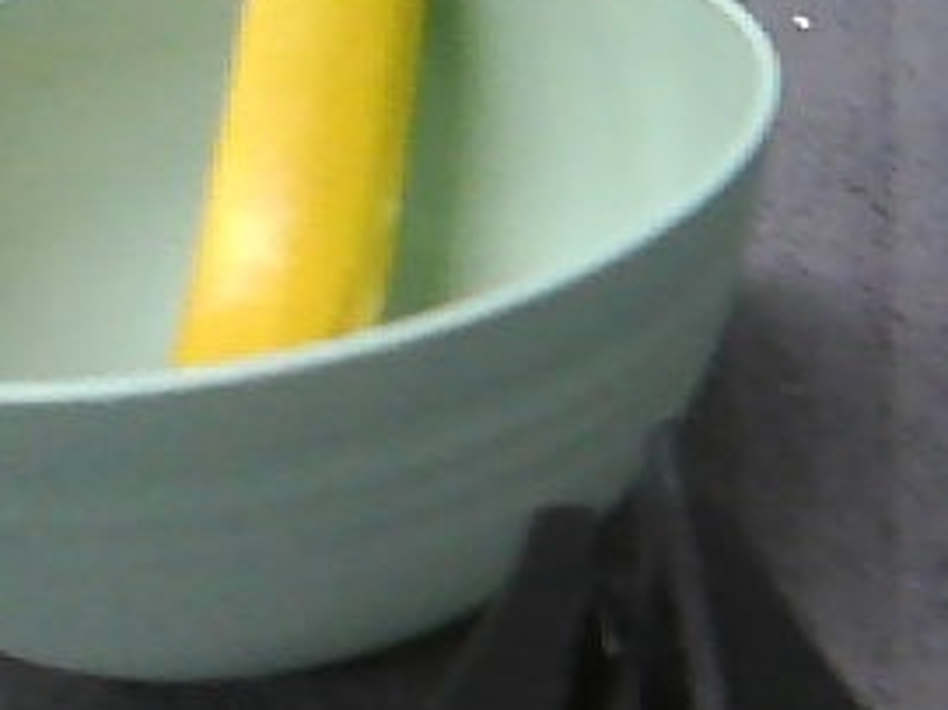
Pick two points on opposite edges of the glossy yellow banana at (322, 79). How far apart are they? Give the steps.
True size: about 3.8 cm
Edges: (233, 62), (412, 97)
Apparent size = sqrt((412 - 233)^2 + (97 - 62)^2) = 182 px
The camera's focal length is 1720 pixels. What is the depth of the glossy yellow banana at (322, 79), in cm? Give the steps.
Depth = focal length * true size / apparent size = 1720 * 3.8 / 182 = 35.9 cm
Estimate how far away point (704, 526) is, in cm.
10.7
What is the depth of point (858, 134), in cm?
51.2
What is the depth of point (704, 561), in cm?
10.1
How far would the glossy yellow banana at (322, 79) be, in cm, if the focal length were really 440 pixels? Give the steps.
Depth = focal length * true size / apparent size = 440 * 3.8 / 182 = 9.2 cm
